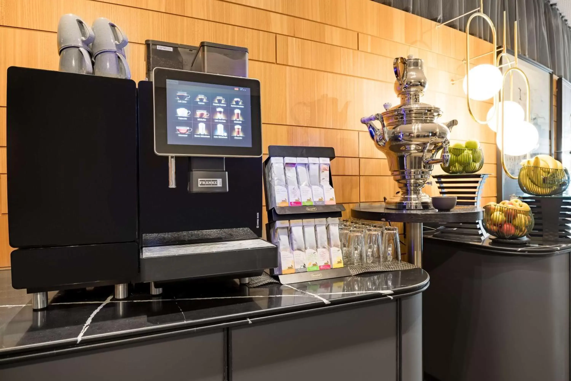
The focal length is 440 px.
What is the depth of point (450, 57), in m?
2.507
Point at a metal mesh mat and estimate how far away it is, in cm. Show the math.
Location: (353, 269)
Edge pixels: (246, 284), (416, 265)
Span in pixels = √((416 − 246)² + (284 − 265)²) = 171 px
Real span ≈ 54.6 cm
Distance = focal length × real span ÷ span in pixels = 440 × 54.6 ÷ 171 = 140.5 cm
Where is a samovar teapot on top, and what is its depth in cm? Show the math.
Location: (410, 136)
Edge pixels: (409, 55), (412, 208)
Span in pixels = √((412 − 409)² + (208 − 55)²) = 153 px
Real span ≈ 57.1 cm
Distance = focal length × real span ÷ span in pixels = 440 × 57.1 ÷ 153 = 164.2 cm
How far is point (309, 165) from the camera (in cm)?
137.2
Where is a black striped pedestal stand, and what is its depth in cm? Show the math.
Location: (464, 198)
Edge pixels: (461, 175), (462, 239)
Span in pixels = √((462 − 461)² + (239 − 175)²) = 64 px
Real span ≈ 27.8 cm
Distance = focal length × real span ÷ span in pixels = 440 × 27.8 ÷ 64 = 191.1 cm
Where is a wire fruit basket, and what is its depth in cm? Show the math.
Location: (507, 221)
Edge pixels: (483, 217), (533, 225)
Span in pixels = √((533 − 483)² + (225 − 217)²) = 51 px
Real span ≈ 19.4 cm
Distance = focal length × real span ÷ span in pixels = 440 × 19.4 ÷ 51 = 167.4 cm
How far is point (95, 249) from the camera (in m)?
1.049
